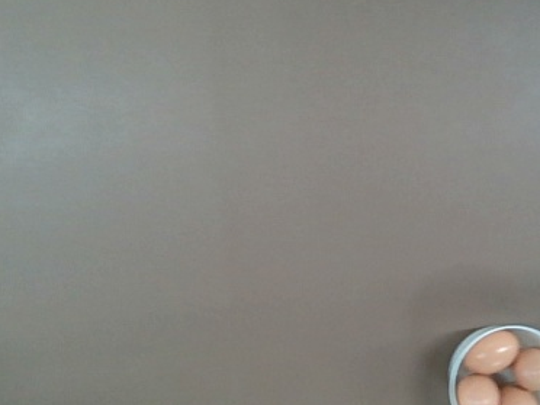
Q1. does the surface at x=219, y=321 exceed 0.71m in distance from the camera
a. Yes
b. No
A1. b

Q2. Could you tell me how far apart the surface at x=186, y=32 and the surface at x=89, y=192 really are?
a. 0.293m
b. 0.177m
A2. b

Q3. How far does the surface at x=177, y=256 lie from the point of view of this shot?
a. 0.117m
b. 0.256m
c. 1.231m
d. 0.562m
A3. d

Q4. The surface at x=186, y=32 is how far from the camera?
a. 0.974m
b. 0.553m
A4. b

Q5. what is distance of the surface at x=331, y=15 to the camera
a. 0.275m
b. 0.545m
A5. b

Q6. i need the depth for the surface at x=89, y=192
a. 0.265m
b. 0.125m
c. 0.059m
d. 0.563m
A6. d

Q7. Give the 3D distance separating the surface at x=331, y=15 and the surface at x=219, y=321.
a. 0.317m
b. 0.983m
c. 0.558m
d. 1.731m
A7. a

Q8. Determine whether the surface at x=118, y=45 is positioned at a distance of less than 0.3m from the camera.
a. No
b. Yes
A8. a

